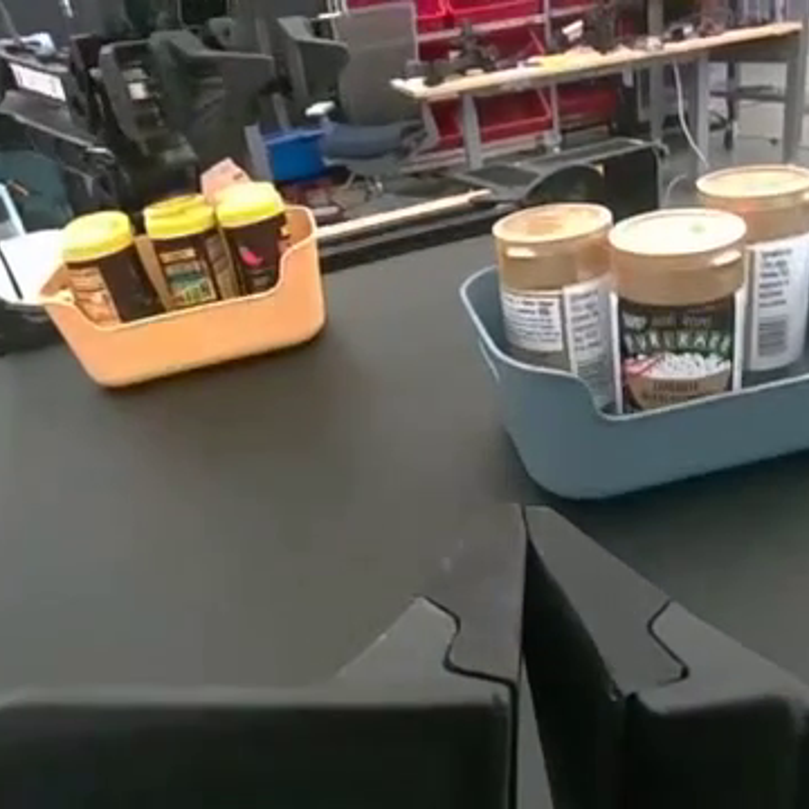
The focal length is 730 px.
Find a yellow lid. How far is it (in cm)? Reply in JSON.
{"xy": [102, 232], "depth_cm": 50.7}
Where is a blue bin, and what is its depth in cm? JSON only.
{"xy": [596, 457], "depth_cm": 32.1}
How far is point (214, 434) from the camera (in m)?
0.46
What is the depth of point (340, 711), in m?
0.03
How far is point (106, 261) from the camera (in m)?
0.50
